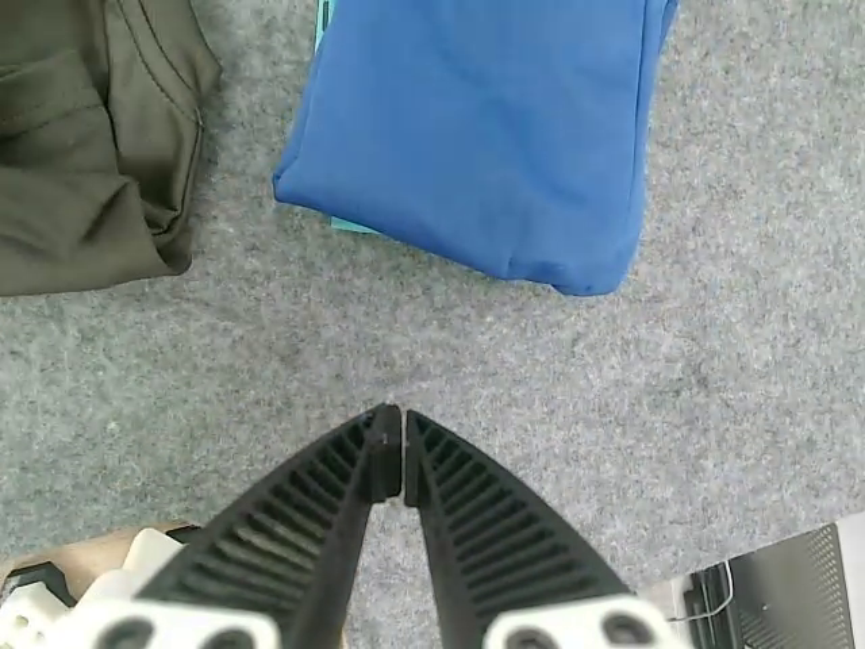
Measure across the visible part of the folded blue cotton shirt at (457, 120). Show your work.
Real span ≈ 13.9 cm
Edges: (303, 96), (644, 151)
Span in the image = √((644 - 303)² + (151 - 96)²) = 345 px
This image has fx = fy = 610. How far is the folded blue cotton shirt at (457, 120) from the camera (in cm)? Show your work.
Depth = focal length × real span / span in the image = 610 × 13.9 / 345 = 24.6 cm
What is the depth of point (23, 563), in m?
0.232
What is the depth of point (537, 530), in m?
0.095
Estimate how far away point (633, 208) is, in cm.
25.6
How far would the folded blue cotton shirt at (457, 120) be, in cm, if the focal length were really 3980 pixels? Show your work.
Depth = focal length × real span / span in the image = 3980 × 13.9 / 345 = 160.4 cm
